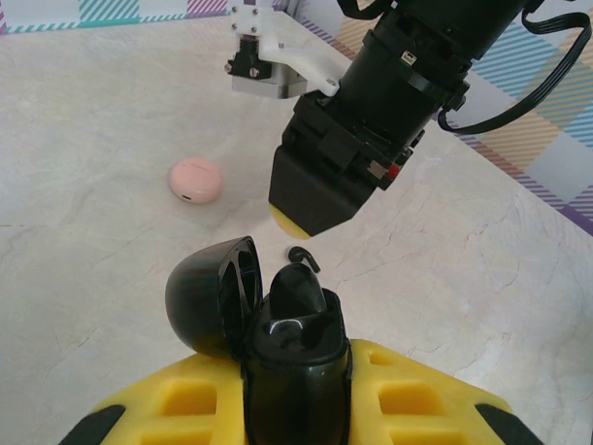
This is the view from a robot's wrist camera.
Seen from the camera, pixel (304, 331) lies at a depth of 7.6 centimeters.
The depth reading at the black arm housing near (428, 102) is 20.1 centimeters.
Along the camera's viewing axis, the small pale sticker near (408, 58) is 18.9 centimeters out.
